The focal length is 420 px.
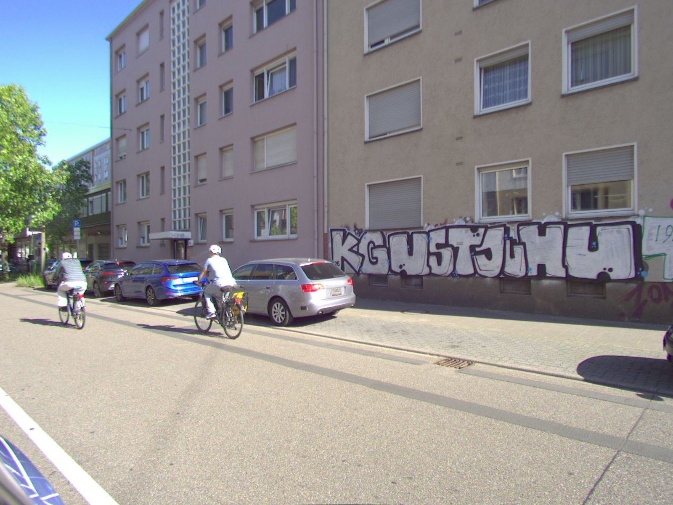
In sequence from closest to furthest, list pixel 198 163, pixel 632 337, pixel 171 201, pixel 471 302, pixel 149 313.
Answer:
pixel 632 337, pixel 471 302, pixel 149 313, pixel 198 163, pixel 171 201

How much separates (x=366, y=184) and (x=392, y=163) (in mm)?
1139

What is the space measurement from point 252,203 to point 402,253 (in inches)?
300

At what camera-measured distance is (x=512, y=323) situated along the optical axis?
8.79 meters

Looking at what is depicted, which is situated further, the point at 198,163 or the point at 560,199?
the point at 198,163

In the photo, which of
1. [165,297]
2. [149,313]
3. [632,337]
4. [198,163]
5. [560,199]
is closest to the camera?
[632,337]

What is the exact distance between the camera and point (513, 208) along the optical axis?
10312 millimetres

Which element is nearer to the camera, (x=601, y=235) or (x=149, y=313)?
(x=601, y=235)

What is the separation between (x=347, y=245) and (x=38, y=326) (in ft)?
27.8

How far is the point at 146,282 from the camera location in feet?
45.1

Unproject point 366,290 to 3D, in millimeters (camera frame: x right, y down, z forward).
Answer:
(982, 1161, 13325)

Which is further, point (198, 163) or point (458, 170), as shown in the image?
point (198, 163)

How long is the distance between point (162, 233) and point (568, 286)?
20.4 meters

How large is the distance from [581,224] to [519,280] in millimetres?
1900

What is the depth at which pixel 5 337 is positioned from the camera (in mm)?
8568

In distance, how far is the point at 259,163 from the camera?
17.4 m

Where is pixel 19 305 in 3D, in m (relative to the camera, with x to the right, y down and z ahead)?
(-11.41, 1.85, 15.51)

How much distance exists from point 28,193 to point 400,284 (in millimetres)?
24689

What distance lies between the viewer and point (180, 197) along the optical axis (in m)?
22.8

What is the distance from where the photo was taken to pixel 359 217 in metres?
13.4

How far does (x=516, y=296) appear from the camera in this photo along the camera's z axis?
33.1 ft

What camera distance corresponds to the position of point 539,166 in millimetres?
9686

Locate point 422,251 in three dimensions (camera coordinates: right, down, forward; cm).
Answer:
(246, -4, 1187)
